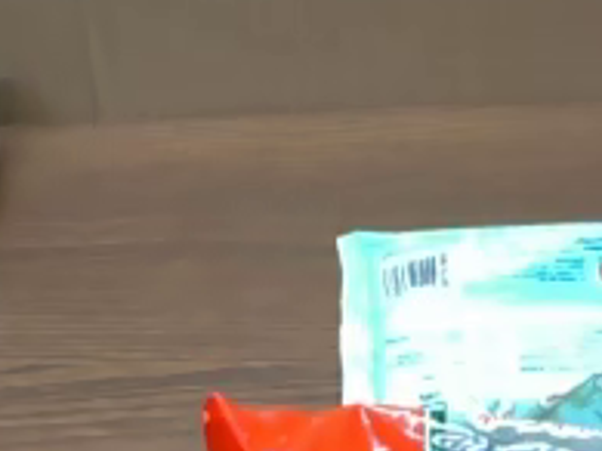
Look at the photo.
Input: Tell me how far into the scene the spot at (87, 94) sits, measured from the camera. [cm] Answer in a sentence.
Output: The spot at (87, 94) sits 63.8cm from the camera.
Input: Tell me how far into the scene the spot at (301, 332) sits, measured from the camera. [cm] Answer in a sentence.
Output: The spot at (301, 332) sits 43.5cm from the camera.
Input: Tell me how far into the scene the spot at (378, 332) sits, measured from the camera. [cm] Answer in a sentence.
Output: The spot at (378, 332) sits 33.5cm from the camera.
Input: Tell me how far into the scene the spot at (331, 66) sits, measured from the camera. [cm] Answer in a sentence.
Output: The spot at (331, 66) sits 62.3cm from the camera.
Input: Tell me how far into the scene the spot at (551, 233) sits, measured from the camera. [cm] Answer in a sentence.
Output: The spot at (551, 233) sits 33.8cm from the camera.
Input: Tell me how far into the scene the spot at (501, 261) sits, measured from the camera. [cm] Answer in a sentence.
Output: The spot at (501, 261) sits 33.5cm from the camera.
